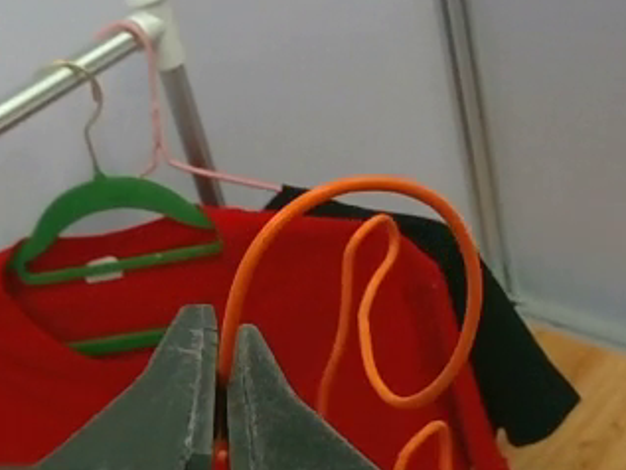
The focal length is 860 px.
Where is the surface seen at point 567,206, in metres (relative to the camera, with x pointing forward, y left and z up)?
(1.048, -0.299, 0.034)

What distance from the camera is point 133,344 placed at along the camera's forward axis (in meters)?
0.62

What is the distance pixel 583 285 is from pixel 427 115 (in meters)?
0.29

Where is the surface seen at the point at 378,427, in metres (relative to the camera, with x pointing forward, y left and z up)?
(0.660, -0.048, -0.147)

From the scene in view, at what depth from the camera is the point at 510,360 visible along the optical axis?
2.148ft

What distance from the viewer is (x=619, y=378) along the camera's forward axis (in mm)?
964

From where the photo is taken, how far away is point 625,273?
3.421 ft

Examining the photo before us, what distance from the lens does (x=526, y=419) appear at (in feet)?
2.17

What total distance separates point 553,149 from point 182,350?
952 mm

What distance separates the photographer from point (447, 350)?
63.8 cm

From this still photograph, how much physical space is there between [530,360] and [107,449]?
0.60 metres

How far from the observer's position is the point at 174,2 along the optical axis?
74.7cm

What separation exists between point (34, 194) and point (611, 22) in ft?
1.95

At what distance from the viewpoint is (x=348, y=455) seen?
0.288 feet

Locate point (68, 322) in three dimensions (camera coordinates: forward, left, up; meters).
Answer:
(0.611, 0.180, -0.064)

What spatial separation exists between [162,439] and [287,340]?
0.56 meters

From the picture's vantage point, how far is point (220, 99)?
2.643 ft

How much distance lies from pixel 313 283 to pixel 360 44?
1.302ft
